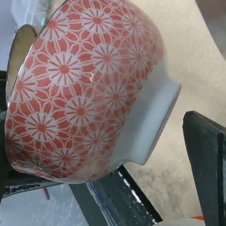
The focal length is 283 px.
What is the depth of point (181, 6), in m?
0.283
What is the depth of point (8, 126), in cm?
11.9
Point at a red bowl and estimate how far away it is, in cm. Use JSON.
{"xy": [76, 68], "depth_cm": 11.2}
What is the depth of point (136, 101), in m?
0.126
